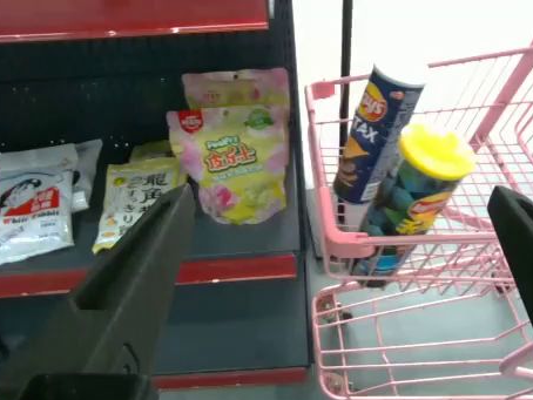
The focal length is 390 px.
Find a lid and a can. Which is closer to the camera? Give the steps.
Lid: at (440, 154), depth: about 31.8 cm
Can: at (390, 97), depth: about 42.4 cm
Depths: 31.8 < 42.4
Closer: lid
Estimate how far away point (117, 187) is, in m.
0.683
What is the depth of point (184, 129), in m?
0.564
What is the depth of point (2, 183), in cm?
67.3
